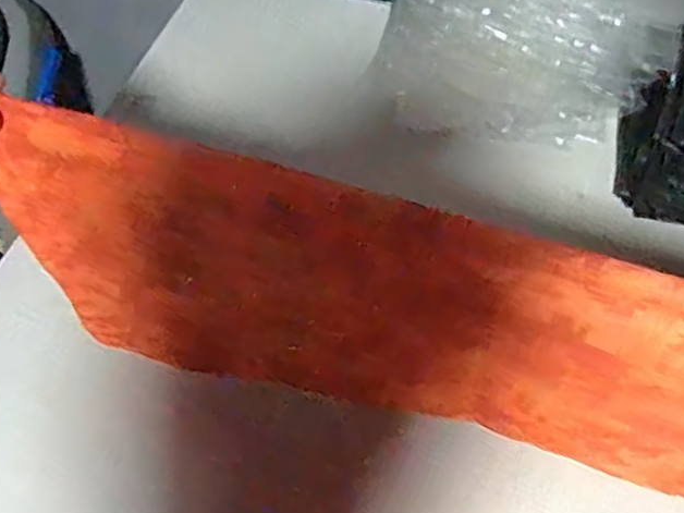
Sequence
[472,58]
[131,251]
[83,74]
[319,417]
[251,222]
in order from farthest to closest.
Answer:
1. [83,74]
2. [472,58]
3. [319,417]
4. [131,251]
5. [251,222]

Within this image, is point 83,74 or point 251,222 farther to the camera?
point 83,74

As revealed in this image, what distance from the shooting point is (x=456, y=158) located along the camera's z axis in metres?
0.555

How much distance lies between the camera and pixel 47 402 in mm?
461

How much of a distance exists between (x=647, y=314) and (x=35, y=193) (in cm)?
27.1

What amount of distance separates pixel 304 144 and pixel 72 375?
0.247 m

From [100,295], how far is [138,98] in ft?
0.798

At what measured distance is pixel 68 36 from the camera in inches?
42.30

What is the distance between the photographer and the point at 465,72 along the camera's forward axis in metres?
0.539

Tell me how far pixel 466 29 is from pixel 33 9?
2.305 ft

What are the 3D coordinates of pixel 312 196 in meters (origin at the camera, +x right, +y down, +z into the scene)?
(-0.011, -0.023, 0.275)

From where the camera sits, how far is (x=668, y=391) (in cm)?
26.7

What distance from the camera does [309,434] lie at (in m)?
0.437

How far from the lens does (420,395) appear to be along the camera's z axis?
394mm

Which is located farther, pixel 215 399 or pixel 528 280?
pixel 215 399

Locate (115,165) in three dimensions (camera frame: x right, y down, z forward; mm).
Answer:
(-92, -38, 296)

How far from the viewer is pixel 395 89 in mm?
555

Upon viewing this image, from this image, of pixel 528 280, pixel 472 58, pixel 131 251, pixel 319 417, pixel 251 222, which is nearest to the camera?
pixel 528 280

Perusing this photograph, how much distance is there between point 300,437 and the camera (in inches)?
17.24

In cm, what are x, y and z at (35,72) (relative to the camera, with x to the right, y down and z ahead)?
(-41.2, -25.0, 98.2)

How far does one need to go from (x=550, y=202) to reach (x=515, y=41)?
12.3cm

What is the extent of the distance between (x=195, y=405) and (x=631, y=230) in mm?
331

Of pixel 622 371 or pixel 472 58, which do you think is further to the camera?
pixel 472 58
